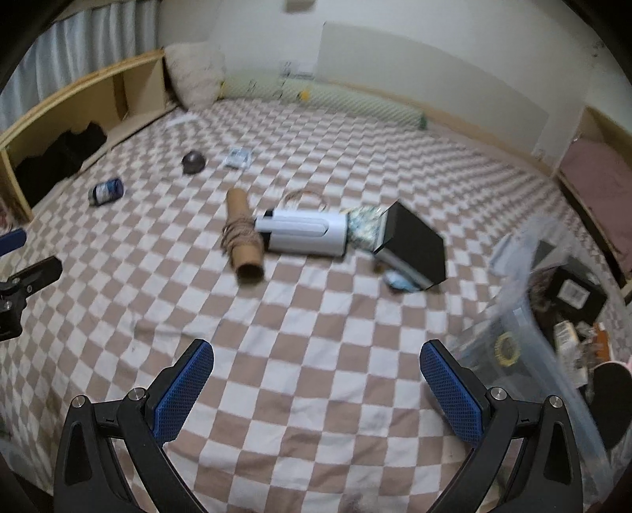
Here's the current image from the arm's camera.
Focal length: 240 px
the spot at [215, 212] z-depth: 42 cm
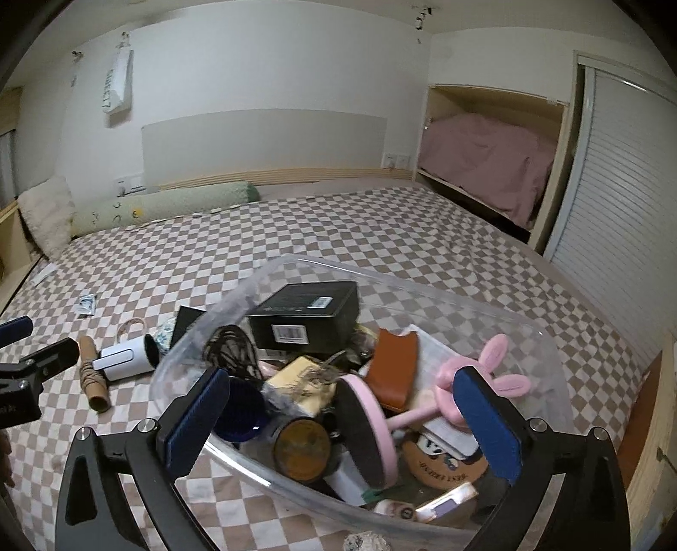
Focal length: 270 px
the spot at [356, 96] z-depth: 103 cm
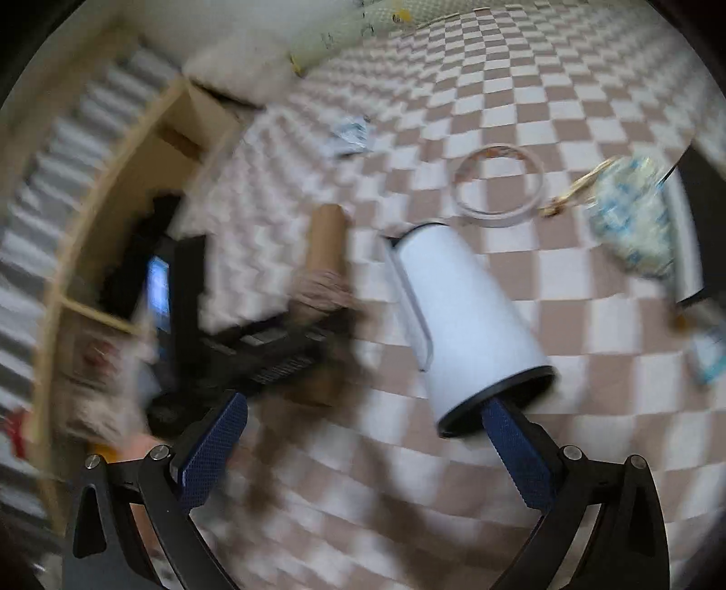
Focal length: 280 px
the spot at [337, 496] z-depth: 19 cm
